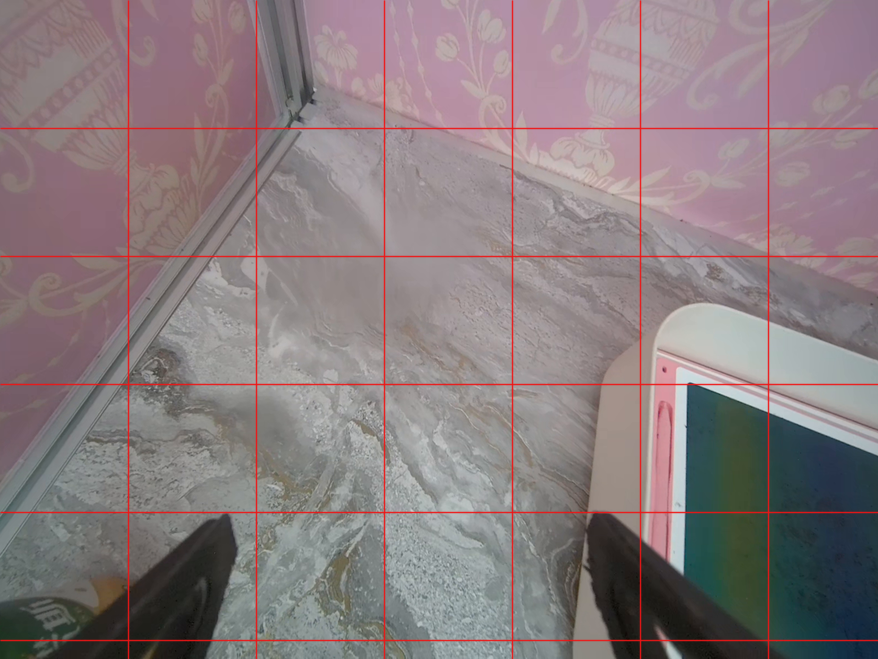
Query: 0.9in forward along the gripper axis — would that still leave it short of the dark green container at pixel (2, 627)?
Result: no
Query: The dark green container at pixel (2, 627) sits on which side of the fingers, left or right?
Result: Aligning the TCP with the dark green container at pixel (2, 627) requires a shift to the left.
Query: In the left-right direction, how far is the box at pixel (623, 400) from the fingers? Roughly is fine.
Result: The lateral shift required before the jaws line up with the box at pixel (623, 400) is 6in to the right.
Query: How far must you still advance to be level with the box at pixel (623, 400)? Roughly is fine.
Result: The forward distance from the fingertips along the approach axis to the box at pixel (623, 400) is 5in.
